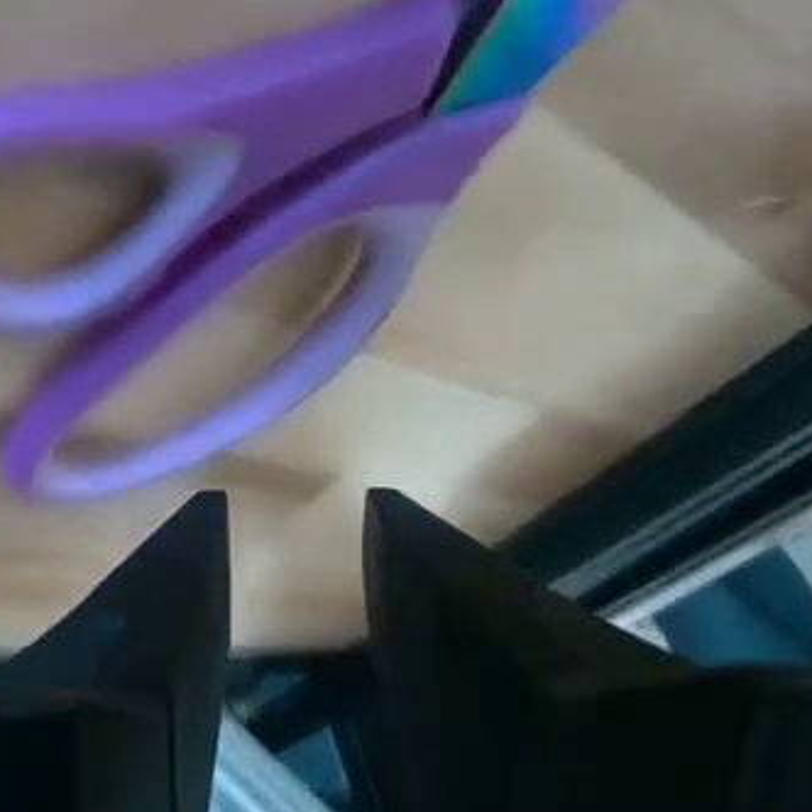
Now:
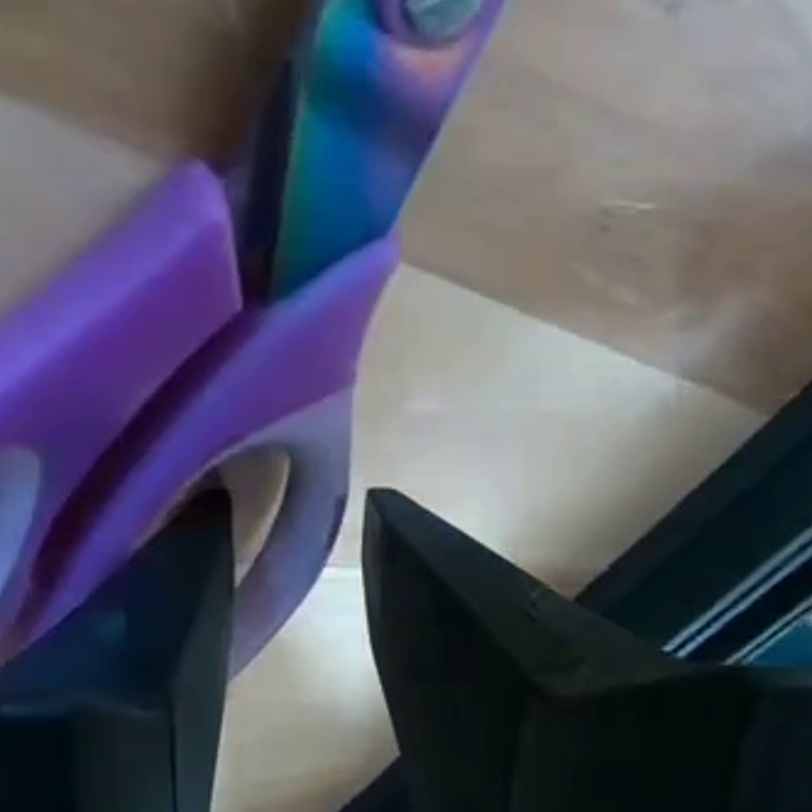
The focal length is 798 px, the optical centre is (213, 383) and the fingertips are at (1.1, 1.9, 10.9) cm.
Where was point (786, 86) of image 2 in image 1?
out of view
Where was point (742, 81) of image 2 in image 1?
out of view
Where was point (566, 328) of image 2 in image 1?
[668, 199]
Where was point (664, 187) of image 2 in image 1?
[776, 90]
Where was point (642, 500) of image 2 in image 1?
[693, 375]
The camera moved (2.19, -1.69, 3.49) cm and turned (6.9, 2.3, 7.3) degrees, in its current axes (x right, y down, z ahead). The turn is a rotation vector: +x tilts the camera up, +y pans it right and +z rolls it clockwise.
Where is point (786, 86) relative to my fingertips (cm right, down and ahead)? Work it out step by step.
Match in image 1: out of view, so can't triangulate
Estimated depth: about 9.3 cm
Right of the camera = (x - centre x) * depth / focal length = (786 - 213) * 9.3 / 798 = 6.7 cm
Down from the camera = (y - centre y) * depth / focal length = (86 - 383) * 9.3 / 798 = -3.5 cm
From the fingertips = (right, down, depth) - fingertips = (6.7, -3.5, 9.3) - (1.1, 1.9, 10.9) = (5.6, -5.4, -1.6) cm
Would the fingertips close on that exact spot? no
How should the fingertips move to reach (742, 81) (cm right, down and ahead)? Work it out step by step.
Match in image 1: out of view, so can't triangulate
Estimated depth: about 9.0 cm
Right of the camera = (x - centre x) * depth / focal length = (742 - 213) * 9.0 / 798 = 6.0 cm
Down from the camera = (y - centre y) * depth / focal length = (81 - 383) * 9.0 / 798 = -3.4 cm
From the fingertips = (right, down, depth) - fingertips = (6.0, -3.4, 9.0) - (1.1, 1.9, 10.9) = (4.9, -5.3, -1.9) cm
Would the fingertips close on that exact spot? no
